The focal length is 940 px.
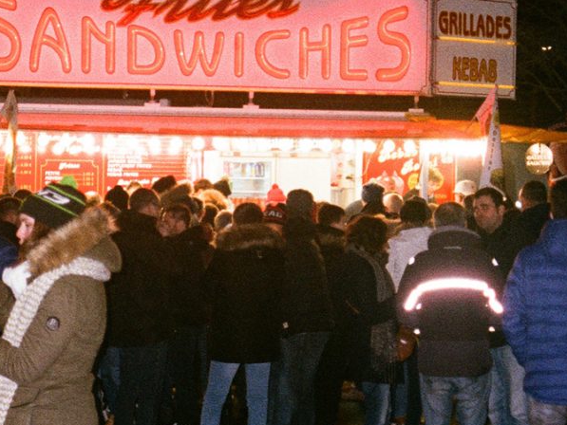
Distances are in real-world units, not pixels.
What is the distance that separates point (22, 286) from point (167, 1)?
363 inches

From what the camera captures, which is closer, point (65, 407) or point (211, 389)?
point (65, 407)

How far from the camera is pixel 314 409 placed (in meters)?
7.48

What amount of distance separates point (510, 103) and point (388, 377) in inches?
1025

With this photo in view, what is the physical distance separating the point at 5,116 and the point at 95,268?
23.4 feet

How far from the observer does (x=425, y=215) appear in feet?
27.5

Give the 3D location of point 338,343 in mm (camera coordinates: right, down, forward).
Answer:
(464, 1122, 8118)

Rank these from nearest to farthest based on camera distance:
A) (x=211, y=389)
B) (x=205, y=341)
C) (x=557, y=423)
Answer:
(x=557, y=423)
(x=211, y=389)
(x=205, y=341)

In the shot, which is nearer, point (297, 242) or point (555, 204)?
point (555, 204)

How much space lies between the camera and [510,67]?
48.7ft

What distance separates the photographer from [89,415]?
4.33 metres

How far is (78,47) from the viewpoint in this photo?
1290 centimetres

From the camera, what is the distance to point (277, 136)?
12550 mm

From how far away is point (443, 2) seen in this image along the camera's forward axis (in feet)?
46.4

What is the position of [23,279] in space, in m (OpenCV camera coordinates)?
(-1.26, 0.33, 4.46)

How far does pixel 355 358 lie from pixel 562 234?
2.28 m

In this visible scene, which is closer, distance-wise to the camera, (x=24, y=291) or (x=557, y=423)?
(x=24, y=291)

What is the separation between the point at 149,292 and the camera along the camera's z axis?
7157 millimetres

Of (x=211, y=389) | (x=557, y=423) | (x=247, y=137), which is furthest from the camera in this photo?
(x=247, y=137)

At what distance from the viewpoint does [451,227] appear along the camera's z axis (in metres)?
6.49

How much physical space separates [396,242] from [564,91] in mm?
22902

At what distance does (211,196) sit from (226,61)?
9.92 ft

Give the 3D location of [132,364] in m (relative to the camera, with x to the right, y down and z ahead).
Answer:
(-1.16, 1.17, 7.14)
